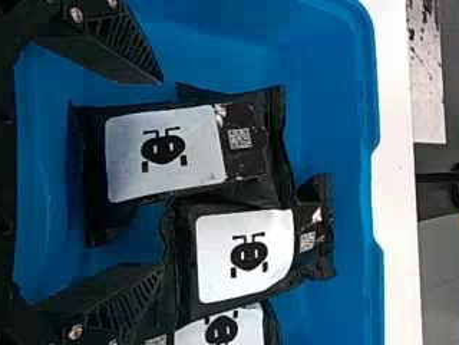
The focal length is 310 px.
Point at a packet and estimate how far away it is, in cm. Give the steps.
Location: (164, 151)
Edges: (82, 176), (271, 158)
Span in pixels = sqrt((271 - 82)^2 + (176 - 158)^2) = 190 px
Physical span ≈ 11.1 cm
Depth = focal length * physical span / span in pixels = 310 * 11.1 / 190 = 18.1 cm
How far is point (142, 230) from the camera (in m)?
0.220
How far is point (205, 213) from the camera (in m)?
0.189
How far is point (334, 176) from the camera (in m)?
0.276
